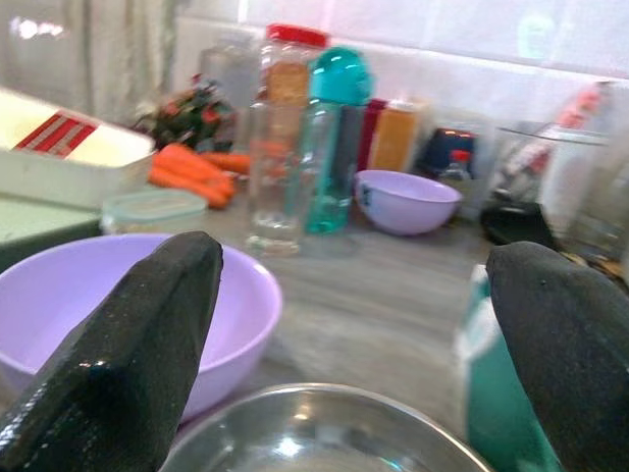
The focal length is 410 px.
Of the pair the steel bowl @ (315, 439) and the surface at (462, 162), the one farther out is the surface at (462, 162).
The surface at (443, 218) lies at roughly 0.534 metres from the camera.
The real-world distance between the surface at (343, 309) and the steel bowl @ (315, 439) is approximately 0.158 metres.
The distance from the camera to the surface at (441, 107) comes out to 0.677 metres.
